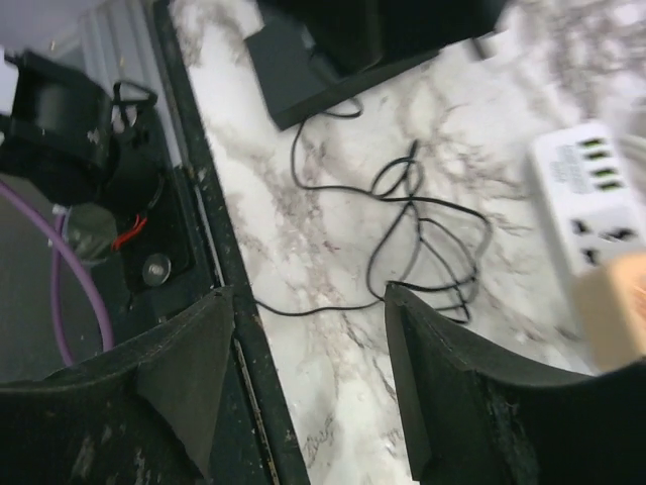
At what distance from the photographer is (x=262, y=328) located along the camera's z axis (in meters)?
0.329

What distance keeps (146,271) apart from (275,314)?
0.435 ft

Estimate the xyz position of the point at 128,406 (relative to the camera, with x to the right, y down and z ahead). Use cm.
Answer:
(-3.5, 2.9, 7.0)

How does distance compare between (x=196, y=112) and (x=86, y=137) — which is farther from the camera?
(x=196, y=112)

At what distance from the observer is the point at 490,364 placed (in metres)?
0.075

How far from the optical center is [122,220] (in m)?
0.383

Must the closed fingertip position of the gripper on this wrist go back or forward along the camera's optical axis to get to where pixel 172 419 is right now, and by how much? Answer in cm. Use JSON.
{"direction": "back", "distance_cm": 6.0}

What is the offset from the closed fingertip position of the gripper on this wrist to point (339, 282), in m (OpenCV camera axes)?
(0.017, 0.010, 0.165)

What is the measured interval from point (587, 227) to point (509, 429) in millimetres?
239

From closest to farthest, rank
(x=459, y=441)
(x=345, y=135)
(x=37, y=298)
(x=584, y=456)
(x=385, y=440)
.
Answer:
(x=584, y=456) → (x=459, y=441) → (x=385, y=440) → (x=345, y=135) → (x=37, y=298)

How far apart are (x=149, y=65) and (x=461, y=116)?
1.157 ft

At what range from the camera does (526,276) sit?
0.904 ft

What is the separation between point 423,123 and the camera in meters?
0.329

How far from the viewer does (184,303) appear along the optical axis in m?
0.351

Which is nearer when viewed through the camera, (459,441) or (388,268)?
(459,441)

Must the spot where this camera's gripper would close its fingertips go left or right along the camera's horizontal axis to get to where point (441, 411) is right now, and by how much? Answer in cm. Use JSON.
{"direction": "right", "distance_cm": 2.9}

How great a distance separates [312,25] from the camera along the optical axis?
0.464ft

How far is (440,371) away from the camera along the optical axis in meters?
0.080

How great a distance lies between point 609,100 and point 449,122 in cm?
11.4

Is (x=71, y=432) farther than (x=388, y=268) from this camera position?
No

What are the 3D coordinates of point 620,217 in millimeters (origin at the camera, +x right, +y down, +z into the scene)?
(181, -17, 241)

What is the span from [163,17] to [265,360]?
420mm

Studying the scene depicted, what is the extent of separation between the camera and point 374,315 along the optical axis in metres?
0.300

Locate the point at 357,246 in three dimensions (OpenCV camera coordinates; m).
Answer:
(0.025, 0.001, 0.318)

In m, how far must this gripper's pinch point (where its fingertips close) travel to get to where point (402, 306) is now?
0.042

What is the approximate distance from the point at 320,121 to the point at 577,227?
22.3 cm

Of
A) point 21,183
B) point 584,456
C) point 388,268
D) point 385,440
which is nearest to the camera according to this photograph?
point 584,456
